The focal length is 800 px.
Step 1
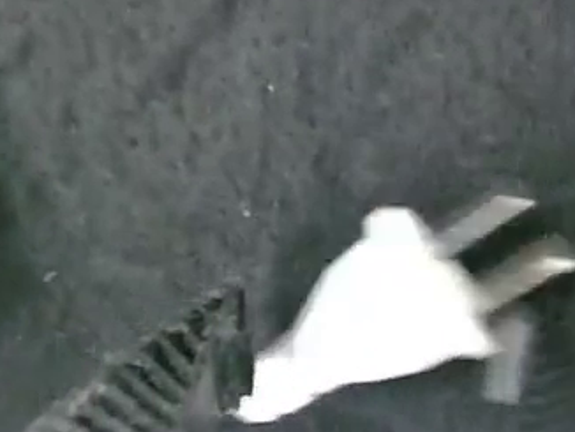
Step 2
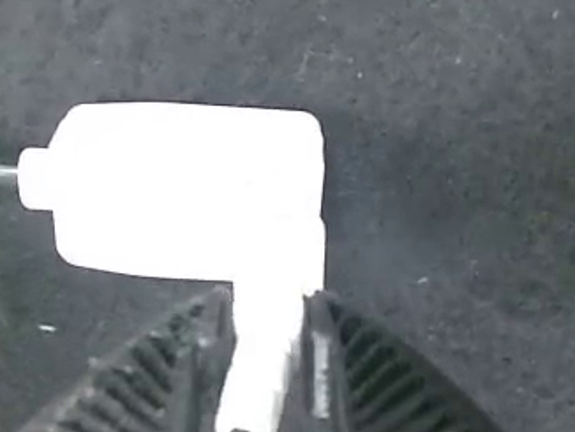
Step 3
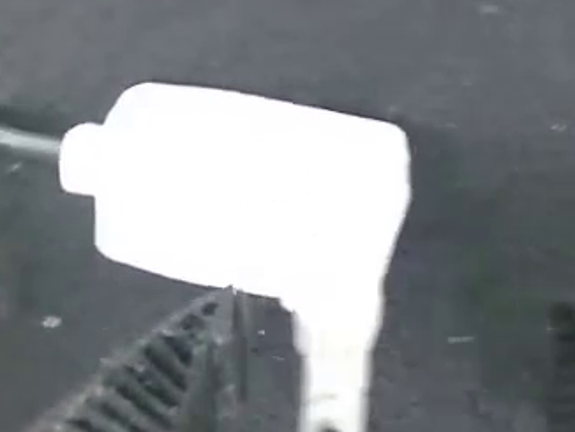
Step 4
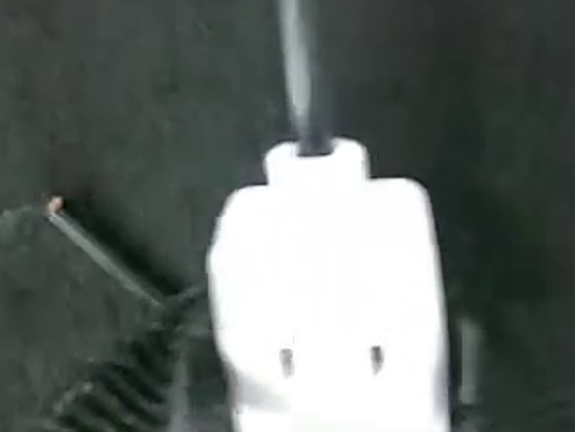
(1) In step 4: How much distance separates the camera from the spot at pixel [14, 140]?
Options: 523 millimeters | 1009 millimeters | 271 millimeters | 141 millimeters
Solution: 141 millimeters
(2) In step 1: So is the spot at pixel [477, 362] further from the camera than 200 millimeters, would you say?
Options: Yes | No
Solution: No
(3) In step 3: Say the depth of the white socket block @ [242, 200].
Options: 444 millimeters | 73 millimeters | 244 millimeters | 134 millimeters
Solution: 134 millimeters
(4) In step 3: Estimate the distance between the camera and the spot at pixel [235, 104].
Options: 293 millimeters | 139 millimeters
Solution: 139 millimeters
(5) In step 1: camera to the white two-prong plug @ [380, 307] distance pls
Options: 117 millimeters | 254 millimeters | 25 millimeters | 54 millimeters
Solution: 117 millimeters
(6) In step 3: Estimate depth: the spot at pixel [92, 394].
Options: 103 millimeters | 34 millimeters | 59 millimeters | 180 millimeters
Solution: 103 millimeters
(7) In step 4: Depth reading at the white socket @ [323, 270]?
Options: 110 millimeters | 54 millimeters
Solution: 110 millimeters
